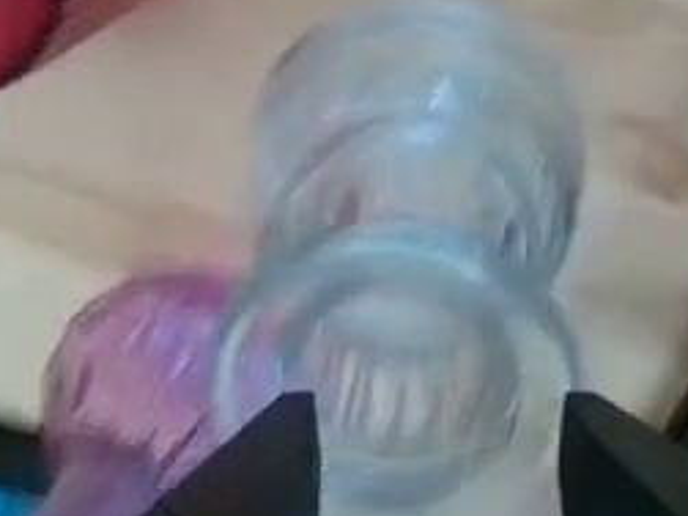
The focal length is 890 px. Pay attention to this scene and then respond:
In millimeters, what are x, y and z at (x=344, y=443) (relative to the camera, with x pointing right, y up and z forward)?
(0, -26, 122)

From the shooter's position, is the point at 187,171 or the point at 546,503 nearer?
the point at 187,171

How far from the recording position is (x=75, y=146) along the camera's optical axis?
0.822ft

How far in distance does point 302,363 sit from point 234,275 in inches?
5.71

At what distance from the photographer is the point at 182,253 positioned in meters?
0.261

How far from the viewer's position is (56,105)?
0.807 ft

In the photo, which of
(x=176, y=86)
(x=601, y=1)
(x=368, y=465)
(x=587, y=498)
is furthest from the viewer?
(x=176, y=86)

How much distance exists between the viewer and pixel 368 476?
12.4cm

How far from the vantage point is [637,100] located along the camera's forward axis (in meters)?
0.229

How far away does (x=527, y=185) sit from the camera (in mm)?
160

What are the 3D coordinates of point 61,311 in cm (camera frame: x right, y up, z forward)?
(-8.6, -1.6, 27.4)

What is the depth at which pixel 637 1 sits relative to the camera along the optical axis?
0.719 ft

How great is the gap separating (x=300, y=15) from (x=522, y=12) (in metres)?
0.056

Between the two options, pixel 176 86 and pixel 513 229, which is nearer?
pixel 513 229

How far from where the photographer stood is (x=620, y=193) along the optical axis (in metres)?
0.240

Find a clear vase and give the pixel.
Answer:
[415, 267]

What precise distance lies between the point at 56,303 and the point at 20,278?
0.013 meters

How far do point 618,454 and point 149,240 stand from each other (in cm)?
19.3
